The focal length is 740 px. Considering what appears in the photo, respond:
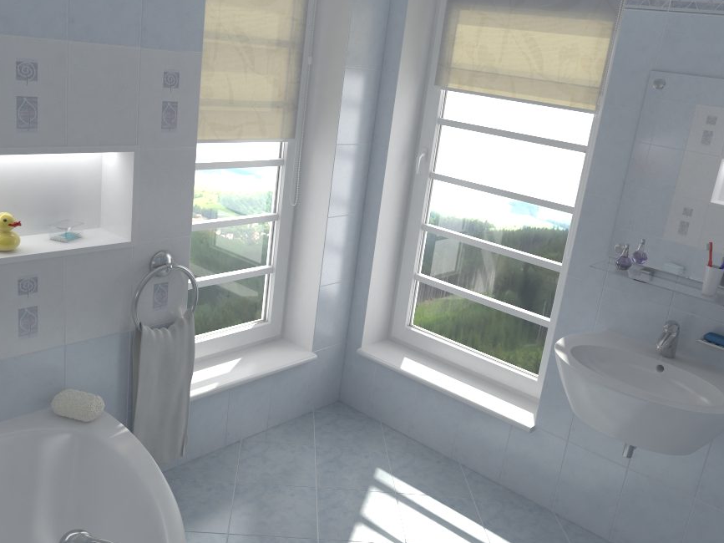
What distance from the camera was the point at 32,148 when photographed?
223 centimetres

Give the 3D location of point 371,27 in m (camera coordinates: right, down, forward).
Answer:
(0.04, -1.07, 3.23)

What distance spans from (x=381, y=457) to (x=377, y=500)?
0.34 metres

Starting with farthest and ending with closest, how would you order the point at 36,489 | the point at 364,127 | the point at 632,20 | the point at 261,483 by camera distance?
the point at 364,127
the point at 261,483
the point at 632,20
the point at 36,489

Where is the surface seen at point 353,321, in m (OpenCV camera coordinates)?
(-0.04, 0.25, 3.70)

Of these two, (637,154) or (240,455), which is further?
(240,455)

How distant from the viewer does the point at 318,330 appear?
3.55m

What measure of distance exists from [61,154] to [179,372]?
91 cm

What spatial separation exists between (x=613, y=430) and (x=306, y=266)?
5.32ft

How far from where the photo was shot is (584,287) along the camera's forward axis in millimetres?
2889

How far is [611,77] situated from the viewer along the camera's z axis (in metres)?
2.70

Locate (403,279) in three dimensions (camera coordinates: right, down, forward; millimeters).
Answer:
(209, 40, 3703)

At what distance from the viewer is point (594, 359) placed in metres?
2.69

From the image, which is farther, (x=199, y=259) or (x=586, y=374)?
(x=199, y=259)

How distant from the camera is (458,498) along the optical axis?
10.3 feet

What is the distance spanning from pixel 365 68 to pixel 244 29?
60 cm

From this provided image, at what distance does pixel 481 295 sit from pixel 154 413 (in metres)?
1.54

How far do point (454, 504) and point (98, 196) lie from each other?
1869 millimetres

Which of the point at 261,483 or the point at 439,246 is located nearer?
the point at 261,483

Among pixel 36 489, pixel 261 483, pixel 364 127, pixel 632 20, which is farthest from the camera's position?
pixel 364 127

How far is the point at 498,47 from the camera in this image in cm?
317

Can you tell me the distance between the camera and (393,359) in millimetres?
3600

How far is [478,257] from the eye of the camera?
3.42 m
